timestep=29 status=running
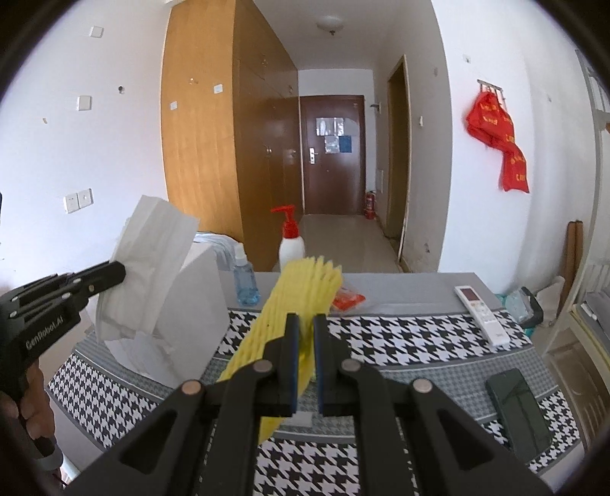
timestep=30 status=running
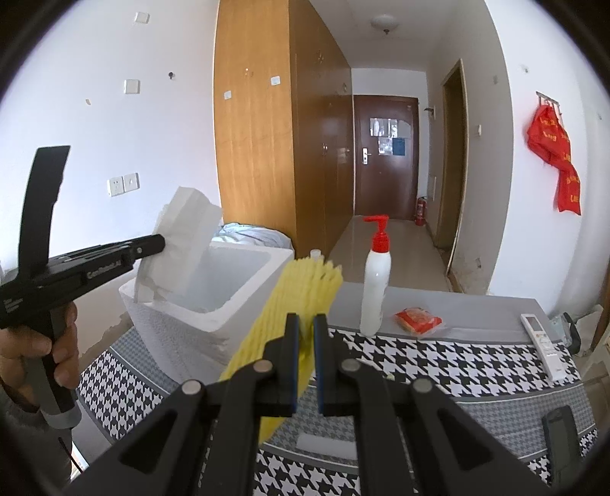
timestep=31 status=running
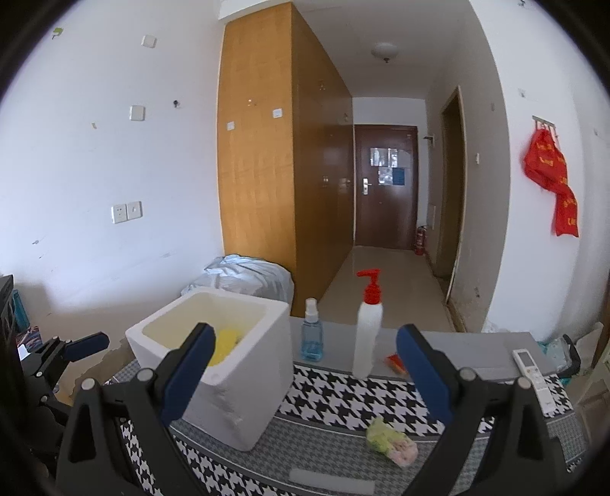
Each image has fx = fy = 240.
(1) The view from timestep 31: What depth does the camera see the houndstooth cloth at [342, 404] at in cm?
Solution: 32.3 centimeters, roughly.
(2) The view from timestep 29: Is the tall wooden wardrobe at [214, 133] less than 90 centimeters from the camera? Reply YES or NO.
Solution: NO
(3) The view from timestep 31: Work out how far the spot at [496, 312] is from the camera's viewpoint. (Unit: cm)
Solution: Looks like 103.8 centimeters.
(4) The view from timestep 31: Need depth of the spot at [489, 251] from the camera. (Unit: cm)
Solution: The spot at [489, 251] sits about 112.9 centimeters away.
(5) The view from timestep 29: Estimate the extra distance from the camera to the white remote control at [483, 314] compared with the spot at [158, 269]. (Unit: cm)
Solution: Roughly 17.3 centimeters farther from the camera.
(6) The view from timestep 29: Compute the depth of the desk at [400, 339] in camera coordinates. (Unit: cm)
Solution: I'd estimate 35.4 centimeters.
